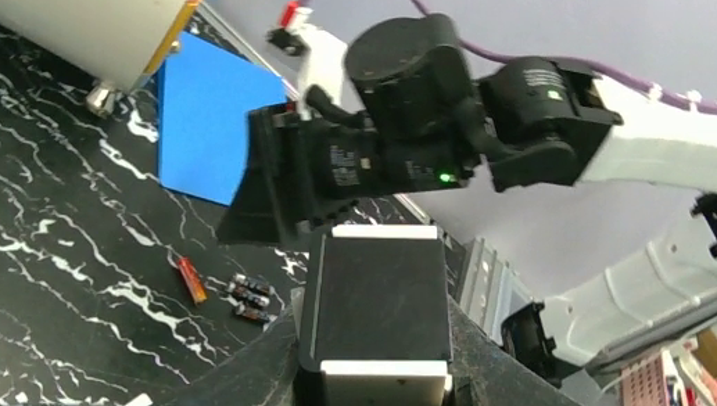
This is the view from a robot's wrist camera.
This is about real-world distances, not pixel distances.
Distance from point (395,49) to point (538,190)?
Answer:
around 57.6 cm
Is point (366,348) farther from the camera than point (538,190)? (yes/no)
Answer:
no
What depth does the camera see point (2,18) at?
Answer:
around 50.2 cm
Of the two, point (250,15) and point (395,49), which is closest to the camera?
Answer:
point (395,49)
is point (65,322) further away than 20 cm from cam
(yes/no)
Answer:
yes
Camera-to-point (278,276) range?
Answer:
around 61.4 cm
